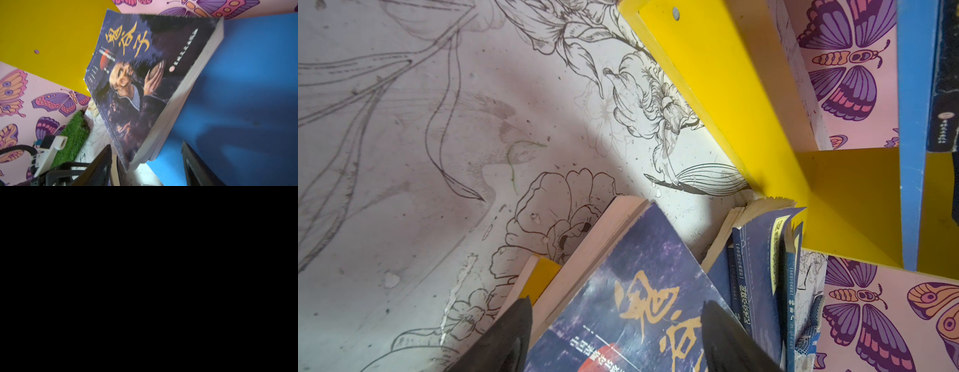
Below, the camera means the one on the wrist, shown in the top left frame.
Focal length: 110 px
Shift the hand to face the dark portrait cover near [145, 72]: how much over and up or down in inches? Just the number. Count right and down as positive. 0.0, -2.1
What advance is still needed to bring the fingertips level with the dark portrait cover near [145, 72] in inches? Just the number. 1.8
